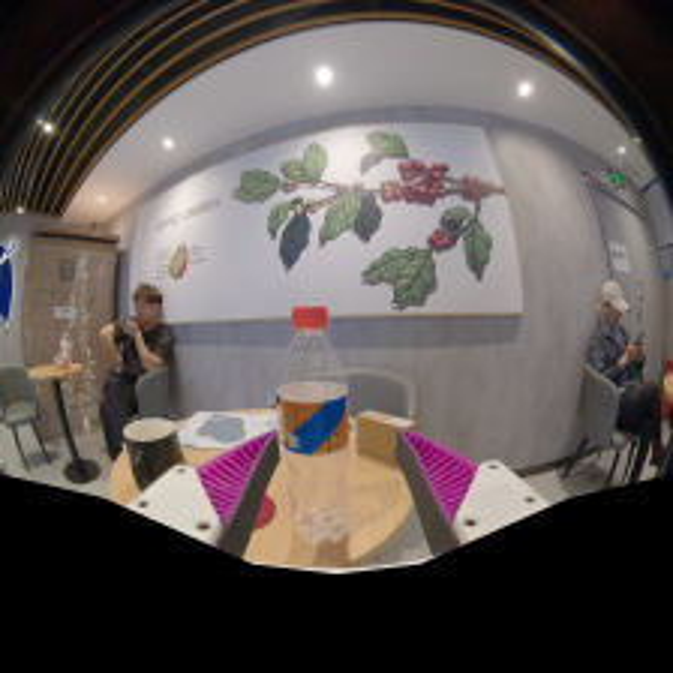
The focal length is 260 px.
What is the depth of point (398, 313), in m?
1.312
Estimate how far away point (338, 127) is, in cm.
129.9
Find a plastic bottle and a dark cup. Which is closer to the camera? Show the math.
Plastic bottle: pixel (310, 383), depth ≈ 20.4 cm
Dark cup: pixel (151, 446), depth ≈ 25.2 cm
Depths: 20.4 < 25.2
Closer: plastic bottle
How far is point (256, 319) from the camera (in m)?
1.525
